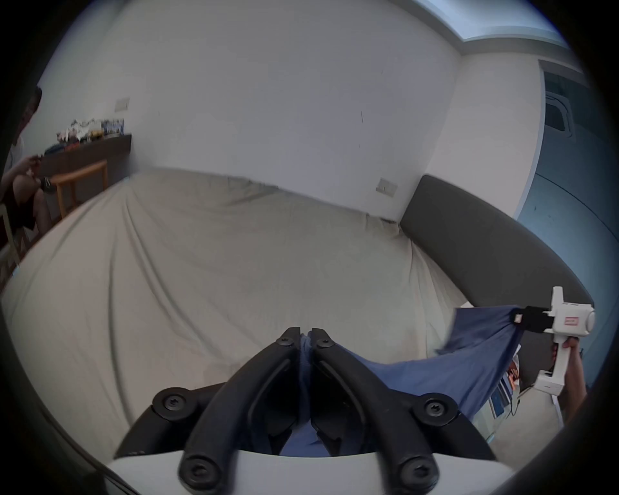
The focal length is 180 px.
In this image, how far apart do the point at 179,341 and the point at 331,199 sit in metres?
1.234

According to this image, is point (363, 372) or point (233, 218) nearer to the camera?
point (363, 372)

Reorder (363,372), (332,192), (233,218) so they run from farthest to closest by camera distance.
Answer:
(332,192), (233,218), (363,372)

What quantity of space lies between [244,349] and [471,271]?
3.618ft

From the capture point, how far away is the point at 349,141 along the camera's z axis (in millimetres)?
1077

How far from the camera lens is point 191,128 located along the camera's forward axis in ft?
2.825

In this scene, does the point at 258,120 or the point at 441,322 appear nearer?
the point at 441,322

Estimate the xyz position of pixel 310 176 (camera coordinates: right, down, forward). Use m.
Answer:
(0.003, -0.492, 1.182)

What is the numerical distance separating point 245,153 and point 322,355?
4.063 ft

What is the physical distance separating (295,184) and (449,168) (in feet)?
3.769

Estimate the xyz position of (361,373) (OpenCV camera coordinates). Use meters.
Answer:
(0.021, 0.051, 0.061)

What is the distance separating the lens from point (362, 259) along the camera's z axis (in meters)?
0.734

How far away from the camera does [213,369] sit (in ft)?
0.793

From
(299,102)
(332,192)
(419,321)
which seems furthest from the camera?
(332,192)

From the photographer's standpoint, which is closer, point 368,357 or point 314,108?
point 368,357

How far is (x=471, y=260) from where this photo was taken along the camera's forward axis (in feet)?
2.469

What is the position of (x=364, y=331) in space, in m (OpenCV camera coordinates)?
(0.139, 0.213, 0.424)

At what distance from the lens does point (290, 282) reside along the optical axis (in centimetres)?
49.5

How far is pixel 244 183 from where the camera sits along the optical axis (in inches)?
42.42

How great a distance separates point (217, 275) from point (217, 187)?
690 mm

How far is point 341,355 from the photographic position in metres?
0.075

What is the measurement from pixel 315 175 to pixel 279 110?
1.641ft

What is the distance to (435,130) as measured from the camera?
1.041m
